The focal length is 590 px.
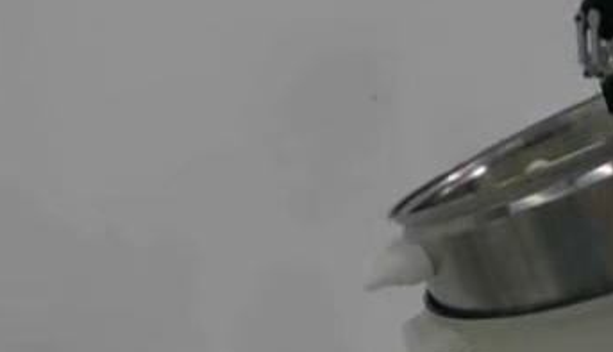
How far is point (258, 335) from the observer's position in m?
0.705

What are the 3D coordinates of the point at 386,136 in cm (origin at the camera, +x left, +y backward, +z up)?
(-9.7, -70.9, 4.6)

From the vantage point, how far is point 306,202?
2.319 feet

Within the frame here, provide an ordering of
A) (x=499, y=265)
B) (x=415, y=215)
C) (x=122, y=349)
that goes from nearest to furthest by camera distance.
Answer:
(x=499, y=265)
(x=415, y=215)
(x=122, y=349)

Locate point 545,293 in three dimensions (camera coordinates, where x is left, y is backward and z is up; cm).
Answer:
(-12.9, -30.3, -6.3)

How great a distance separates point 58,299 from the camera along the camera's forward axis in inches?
27.51

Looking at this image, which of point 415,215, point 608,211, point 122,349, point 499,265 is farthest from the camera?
point 122,349

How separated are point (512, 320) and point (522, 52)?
47.6cm

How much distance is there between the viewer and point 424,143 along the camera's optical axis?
709 millimetres

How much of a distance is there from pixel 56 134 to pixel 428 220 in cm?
50.6

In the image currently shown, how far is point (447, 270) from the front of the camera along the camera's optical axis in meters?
0.358

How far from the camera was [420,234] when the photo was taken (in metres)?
0.369

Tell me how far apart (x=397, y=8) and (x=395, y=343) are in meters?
0.404

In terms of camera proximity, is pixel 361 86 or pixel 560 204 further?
pixel 361 86

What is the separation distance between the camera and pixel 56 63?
2.300 ft

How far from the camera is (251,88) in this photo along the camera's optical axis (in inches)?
27.81

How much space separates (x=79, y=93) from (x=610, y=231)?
0.601 m

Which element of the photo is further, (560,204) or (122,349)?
(122,349)

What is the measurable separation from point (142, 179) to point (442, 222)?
1.478 feet

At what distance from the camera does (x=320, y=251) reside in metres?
0.707

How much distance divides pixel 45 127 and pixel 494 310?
566 mm

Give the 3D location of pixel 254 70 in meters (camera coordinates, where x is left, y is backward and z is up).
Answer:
(0.059, -0.706, 0.121)
